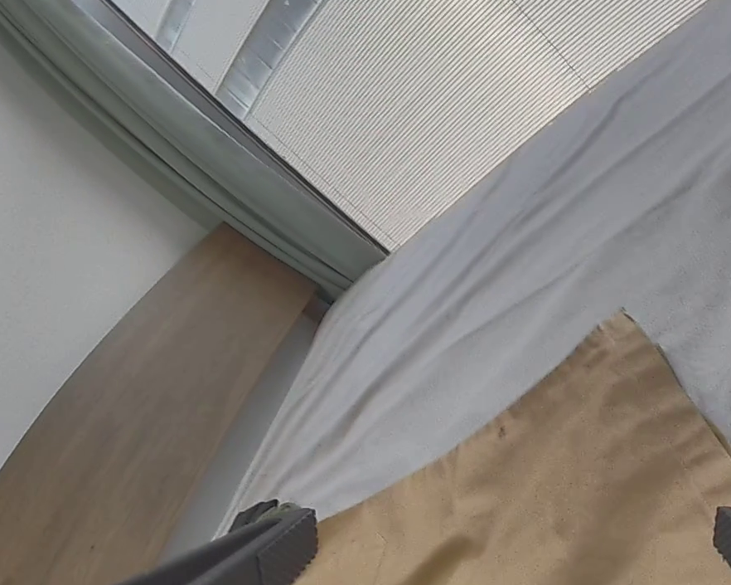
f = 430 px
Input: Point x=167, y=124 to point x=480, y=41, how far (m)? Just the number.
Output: 0.936
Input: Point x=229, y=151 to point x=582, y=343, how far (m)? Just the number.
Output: 1.253
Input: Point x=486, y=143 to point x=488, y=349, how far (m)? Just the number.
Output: 0.873
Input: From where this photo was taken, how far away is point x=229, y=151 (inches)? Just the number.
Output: 51.1
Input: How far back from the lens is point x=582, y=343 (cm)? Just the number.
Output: 27.5
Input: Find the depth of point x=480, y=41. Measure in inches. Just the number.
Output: 39.1
